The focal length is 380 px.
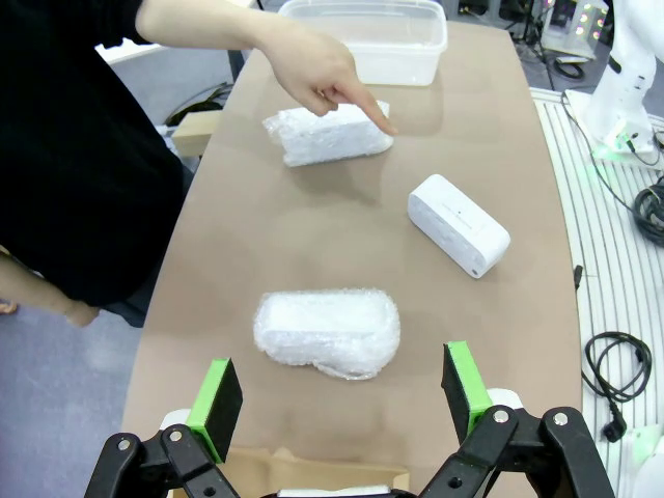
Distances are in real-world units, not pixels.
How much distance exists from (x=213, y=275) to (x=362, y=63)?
438 millimetres

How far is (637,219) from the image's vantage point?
0.62m

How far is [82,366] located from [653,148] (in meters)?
2.27

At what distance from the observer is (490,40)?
0.72 meters

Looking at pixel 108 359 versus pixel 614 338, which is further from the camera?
pixel 108 359

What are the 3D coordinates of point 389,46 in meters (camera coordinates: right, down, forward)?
(0.087, -0.348, 0.559)

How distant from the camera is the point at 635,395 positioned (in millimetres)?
453

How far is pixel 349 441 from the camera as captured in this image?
0.40 metres

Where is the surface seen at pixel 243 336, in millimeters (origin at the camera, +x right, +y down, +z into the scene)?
(-121, 105, 469)

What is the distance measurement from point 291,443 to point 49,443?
1718mm

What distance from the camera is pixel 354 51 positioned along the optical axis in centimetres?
57.7

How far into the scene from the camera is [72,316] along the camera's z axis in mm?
591

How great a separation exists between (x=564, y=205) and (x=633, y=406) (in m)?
0.41

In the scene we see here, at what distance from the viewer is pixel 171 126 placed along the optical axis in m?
1.82

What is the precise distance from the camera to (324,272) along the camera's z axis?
50.1cm

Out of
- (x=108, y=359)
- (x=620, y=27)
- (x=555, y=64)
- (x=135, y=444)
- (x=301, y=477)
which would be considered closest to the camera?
(x=135, y=444)

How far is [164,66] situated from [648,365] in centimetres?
294.9

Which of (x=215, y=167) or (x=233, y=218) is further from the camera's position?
(x=215, y=167)

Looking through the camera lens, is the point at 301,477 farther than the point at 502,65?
No

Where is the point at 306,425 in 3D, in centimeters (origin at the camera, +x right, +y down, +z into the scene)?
(-3.6, 20.1, 41.3)

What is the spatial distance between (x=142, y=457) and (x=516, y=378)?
1.430 ft

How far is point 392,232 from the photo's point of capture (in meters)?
0.52

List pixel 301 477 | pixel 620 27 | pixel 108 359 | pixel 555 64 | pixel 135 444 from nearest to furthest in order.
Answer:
pixel 135 444, pixel 301 477, pixel 620 27, pixel 108 359, pixel 555 64
